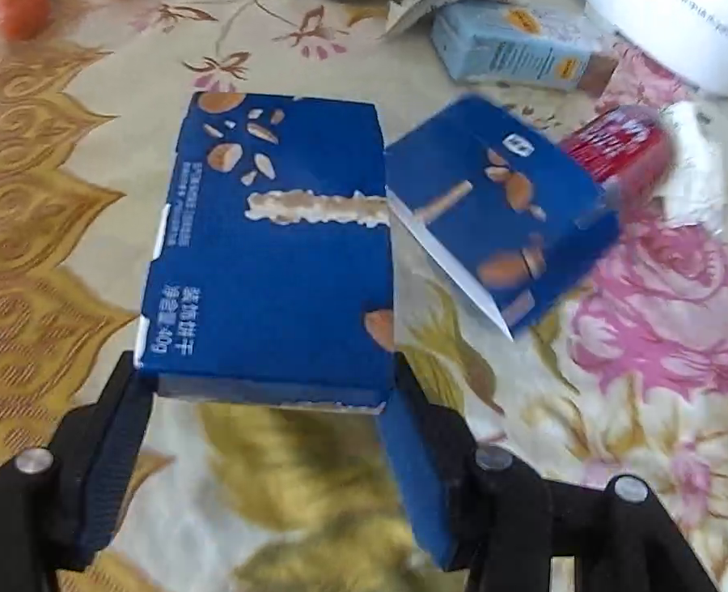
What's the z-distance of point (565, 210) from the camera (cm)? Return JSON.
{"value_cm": 18.5}
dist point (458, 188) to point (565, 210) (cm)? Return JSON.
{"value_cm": 4.6}
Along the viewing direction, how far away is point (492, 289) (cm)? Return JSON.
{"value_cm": 18.2}
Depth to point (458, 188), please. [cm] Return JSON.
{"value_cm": 19.8}
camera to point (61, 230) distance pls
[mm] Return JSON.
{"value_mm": 189}
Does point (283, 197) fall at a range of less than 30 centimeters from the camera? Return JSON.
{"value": true}
